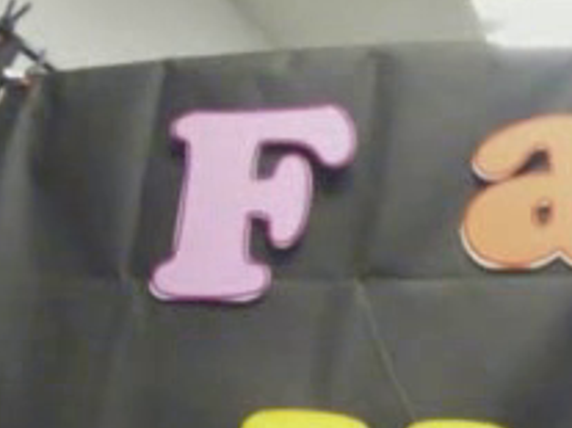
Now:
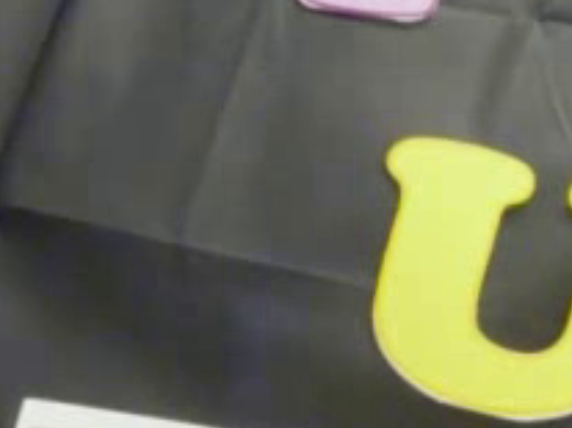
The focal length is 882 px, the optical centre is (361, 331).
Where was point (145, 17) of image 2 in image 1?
[30, 318]
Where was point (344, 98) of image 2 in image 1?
[201, 379]
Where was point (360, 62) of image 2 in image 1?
[211, 343]
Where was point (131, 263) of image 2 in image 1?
out of view
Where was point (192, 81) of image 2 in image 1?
[75, 374]
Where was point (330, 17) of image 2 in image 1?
[180, 306]
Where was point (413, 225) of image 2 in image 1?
out of view
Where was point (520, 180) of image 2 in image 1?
out of view
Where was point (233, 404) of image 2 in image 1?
out of view
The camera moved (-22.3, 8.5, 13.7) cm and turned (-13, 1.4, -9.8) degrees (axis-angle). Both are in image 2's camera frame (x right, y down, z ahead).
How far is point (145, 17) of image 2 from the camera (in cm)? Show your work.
Same point in image 1: (30, 318)
Lens distortion: too large to triangulate
Depth ~ 114.6 cm
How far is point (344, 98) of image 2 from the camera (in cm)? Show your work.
Same point in image 1: (201, 379)
Lens distortion: too large to triangulate
Depth ~ 107.9 cm
